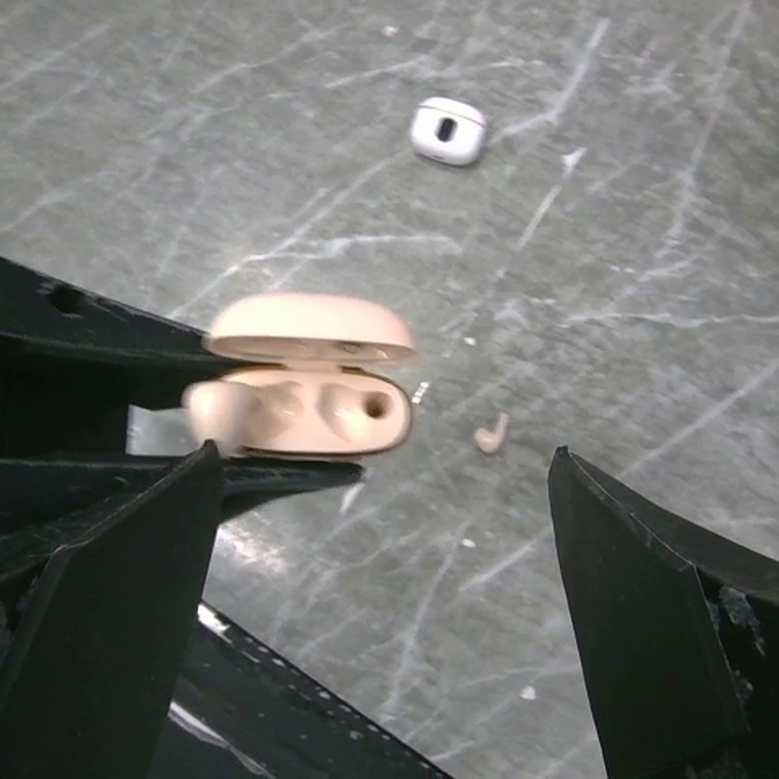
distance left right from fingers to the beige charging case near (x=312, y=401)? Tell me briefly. Looks like 19 mm to the left.
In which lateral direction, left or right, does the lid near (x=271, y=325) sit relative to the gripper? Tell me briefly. Left, as far as I can tell.
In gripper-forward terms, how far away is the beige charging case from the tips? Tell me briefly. 22 mm.
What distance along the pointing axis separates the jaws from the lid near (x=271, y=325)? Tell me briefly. 27 mm.
